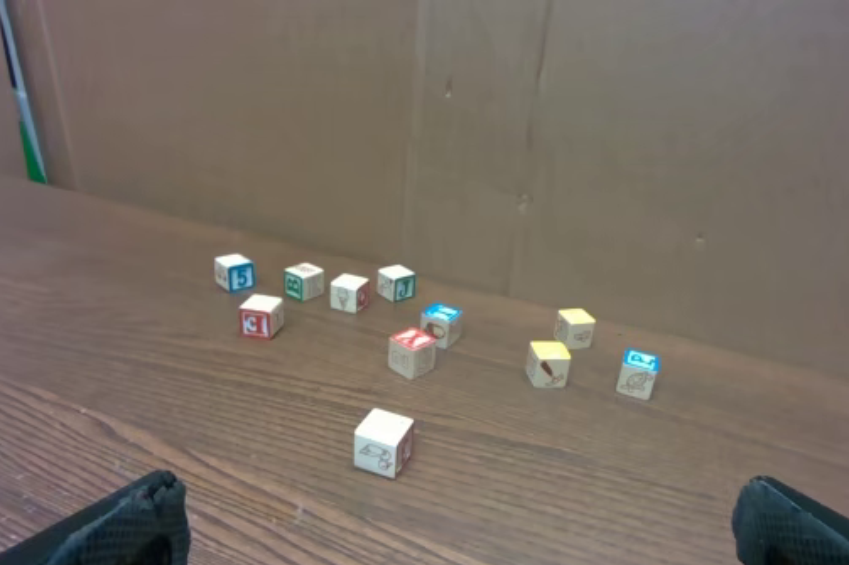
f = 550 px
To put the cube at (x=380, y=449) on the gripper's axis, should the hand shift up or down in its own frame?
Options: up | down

down

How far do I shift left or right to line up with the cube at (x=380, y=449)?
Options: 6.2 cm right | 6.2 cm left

6.2 cm left

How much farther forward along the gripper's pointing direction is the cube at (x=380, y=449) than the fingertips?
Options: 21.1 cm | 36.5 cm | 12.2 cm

21.1 cm

